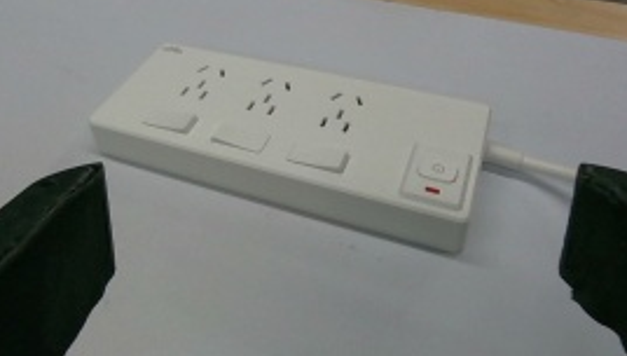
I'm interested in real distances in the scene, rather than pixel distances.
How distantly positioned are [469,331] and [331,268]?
6.5cm

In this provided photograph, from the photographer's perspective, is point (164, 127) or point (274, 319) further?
point (164, 127)

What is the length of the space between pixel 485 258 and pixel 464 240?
0.015 meters

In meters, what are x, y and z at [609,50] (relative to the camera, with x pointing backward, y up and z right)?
(-0.354, 0.088, 0.203)

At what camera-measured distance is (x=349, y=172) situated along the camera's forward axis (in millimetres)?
249

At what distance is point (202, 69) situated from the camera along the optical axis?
312 millimetres

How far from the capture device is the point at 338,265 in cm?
24.3

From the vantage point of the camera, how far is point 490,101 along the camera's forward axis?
320 mm

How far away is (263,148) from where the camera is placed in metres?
0.262

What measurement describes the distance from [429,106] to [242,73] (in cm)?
11.3

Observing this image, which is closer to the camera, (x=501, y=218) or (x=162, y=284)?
(x=162, y=284)

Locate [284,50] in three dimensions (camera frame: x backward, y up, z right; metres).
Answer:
(-0.366, 0.093, -0.022)

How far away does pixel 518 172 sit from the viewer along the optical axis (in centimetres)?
28.1

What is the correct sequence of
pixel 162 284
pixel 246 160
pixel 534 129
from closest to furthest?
pixel 162 284 < pixel 246 160 < pixel 534 129

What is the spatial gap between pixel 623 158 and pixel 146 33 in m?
0.333

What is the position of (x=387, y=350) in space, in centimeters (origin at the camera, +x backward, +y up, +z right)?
(-21.5, -7.0, 3.0)

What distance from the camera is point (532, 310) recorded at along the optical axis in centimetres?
22.6

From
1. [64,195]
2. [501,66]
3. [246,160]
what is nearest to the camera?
[64,195]

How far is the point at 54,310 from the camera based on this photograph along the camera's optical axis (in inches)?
2.84

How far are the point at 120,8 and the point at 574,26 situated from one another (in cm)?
37.6

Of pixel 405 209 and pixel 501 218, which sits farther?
pixel 501 218

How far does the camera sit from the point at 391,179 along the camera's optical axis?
0.245 metres

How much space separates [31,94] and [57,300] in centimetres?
31.8
